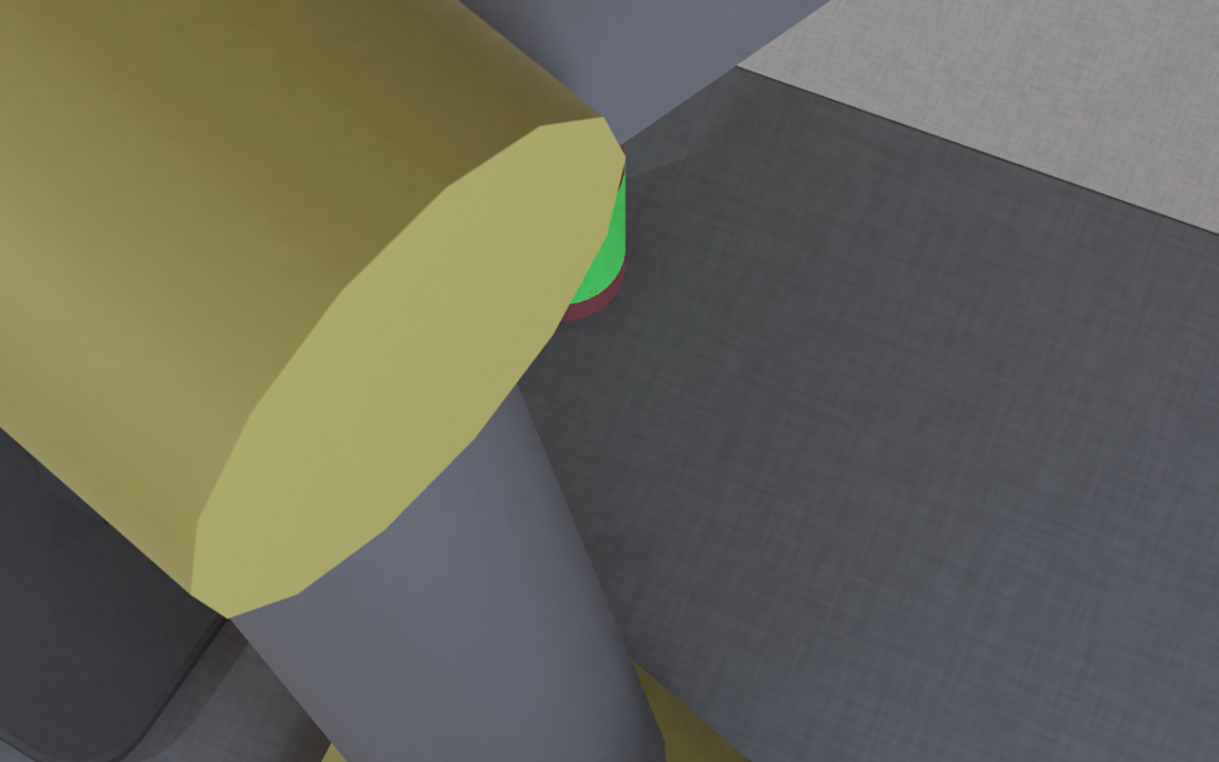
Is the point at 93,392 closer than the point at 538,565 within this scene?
Yes

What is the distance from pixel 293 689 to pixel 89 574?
1.458 ft

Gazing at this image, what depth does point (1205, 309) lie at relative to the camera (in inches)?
54.55

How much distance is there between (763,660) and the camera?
52.48 inches

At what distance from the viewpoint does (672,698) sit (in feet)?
3.925

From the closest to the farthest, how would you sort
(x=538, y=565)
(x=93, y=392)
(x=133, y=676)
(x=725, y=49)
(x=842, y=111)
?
1. (x=93, y=392)
2. (x=725, y=49)
3. (x=538, y=565)
4. (x=133, y=676)
5. (x=842, y=111)

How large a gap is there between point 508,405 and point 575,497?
0.568 metres

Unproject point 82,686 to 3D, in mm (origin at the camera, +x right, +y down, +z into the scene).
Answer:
(-182, 106, 1320)

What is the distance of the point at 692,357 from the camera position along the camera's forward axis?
1379 mm

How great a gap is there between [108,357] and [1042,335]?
813 mm

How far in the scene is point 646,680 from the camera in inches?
47.11

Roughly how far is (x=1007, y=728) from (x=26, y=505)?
353mm

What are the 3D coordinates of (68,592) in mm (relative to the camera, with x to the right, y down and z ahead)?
(-189, 74, 1333)

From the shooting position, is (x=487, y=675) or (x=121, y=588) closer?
(x=487, y=675)

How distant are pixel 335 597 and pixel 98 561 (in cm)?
57.3

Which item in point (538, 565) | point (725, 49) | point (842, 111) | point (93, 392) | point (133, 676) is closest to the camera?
point (93, 392)

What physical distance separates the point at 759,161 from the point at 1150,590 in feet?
0.709

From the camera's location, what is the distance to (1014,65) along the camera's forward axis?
2377 millimetres

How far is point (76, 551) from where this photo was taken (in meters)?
1.340

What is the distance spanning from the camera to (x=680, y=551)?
53.12 inches

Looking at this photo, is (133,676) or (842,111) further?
(842,111)

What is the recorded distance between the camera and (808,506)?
1356mm

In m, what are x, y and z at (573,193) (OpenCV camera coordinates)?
(-0.006, -0.032, 0.644)
